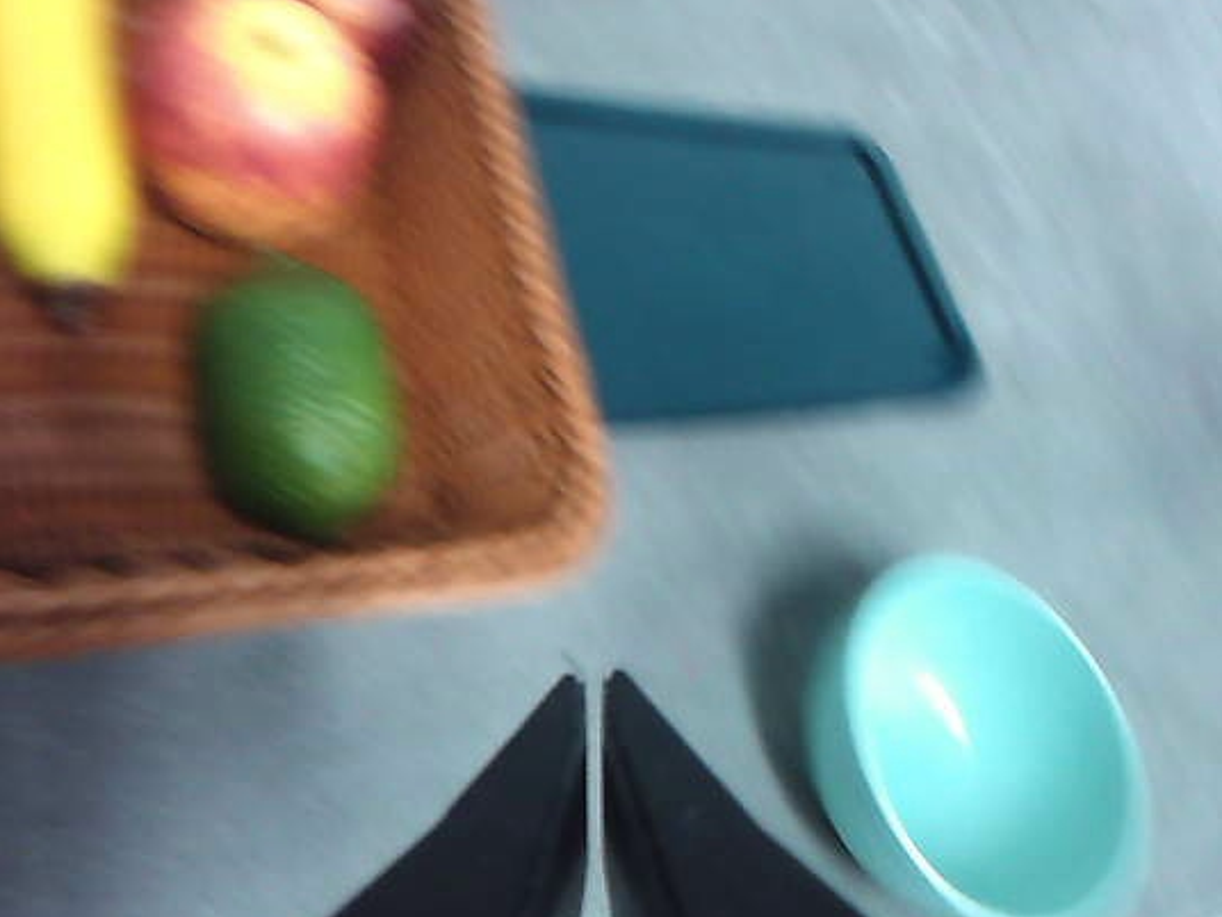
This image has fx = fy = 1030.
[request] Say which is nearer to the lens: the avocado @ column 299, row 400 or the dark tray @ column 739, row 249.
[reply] The avocado.
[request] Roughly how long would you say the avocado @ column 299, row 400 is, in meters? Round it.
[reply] 0.08 m.
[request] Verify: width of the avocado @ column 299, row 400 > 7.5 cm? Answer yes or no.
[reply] No.
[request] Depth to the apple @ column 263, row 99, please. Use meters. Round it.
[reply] 0.30 m.
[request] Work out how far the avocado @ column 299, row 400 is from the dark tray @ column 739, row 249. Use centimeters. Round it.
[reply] 26 cm.
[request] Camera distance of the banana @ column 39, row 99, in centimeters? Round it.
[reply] 29 cm.
